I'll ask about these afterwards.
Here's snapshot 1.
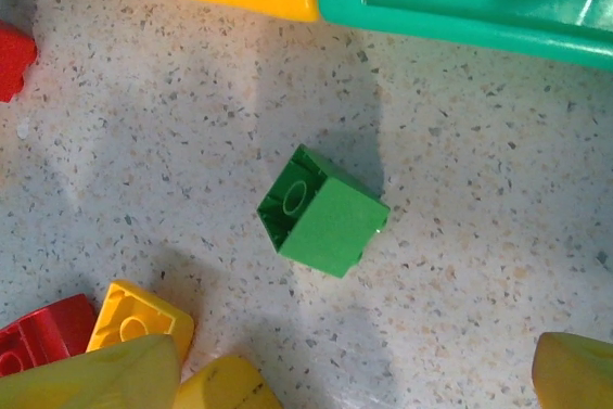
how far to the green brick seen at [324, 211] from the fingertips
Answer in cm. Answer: 5.4 cm.
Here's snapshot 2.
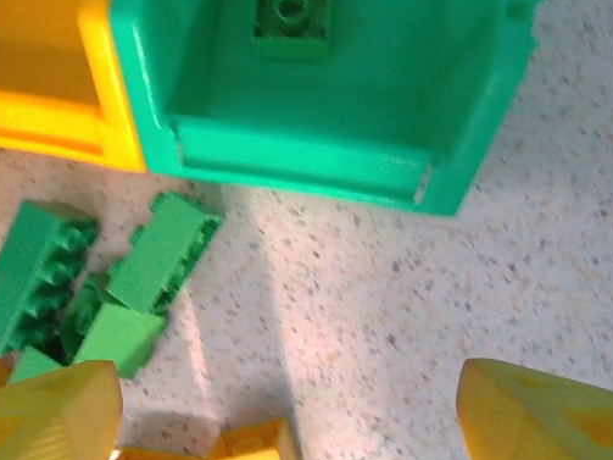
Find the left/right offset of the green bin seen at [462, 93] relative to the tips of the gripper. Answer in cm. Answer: Right: 5.6 cm.
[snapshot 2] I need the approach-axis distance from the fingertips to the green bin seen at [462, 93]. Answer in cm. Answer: 8.5 cm.
